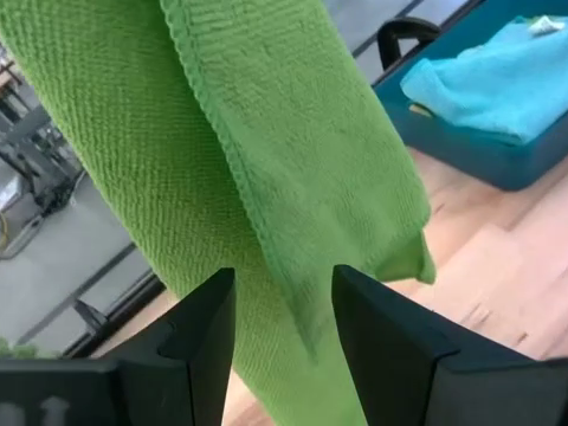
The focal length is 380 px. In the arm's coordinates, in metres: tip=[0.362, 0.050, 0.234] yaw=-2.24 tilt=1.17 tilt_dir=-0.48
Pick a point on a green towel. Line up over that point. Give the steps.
Green towel: at (302, 165)
Where the gripper would land: (308, 324)
Offset right in the image ≈ 0.013 m
Offset up in the image ≈ 0.036 m
Image right, in the arm's axes = (cos(yaw), sin(yaw)) = (cos(-2.24), sin(-2.24)) = (-0.620, -0.784)
Image up, in the arm's axes = (-sin(yaw), cos(yaw)) = (0.784, -0.620)
Move = offset right · image right + offset up · image up = 0.013 · (-0.620, -0.784) + 0.036 · (0.784, -0.620) = (0.020, -0.033) m
Goal = tip + move = (0.362, 0.050) + (0.020, -0.033) = (0.382, 0.017) m
Length of the move = √(0.020² + (-0.033)²) = 0.039 m
Lined up already (within 0.02 m)? 0.039 ≥ 0.02, so no
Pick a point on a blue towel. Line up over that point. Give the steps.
Blue towel: at (504, 89)
Where the gripper would land: (308, 324)
Offset right in the image ≈ 0.174 m
Offset up in the image ≈ 0.263 m
Image right, in the arm's axes = (cos(yaw), sin(yaw)) = (cos(-2.24), sin(-2.24)) = (-0.620, -0.784)
Image up, in the arm's axes = (-sin(yaw), cos(yaw)) = (0.784, -0.620)
Move = offset right · image right + offset up · image up = 0.174 · (-0.620, -0.784) + 0.263 · (0.784, -0.620) = (0.098, -0.299) m
Goal = tip + move = (0.362, 0.050) + (0.098, -0.299) = (0.460, -0.249) m
Length of the move = √(0.098² + (-0.299)²) = 0.315 m
Lined up already (within 0.02 m)? 0.315 ≥ 0.02, so no
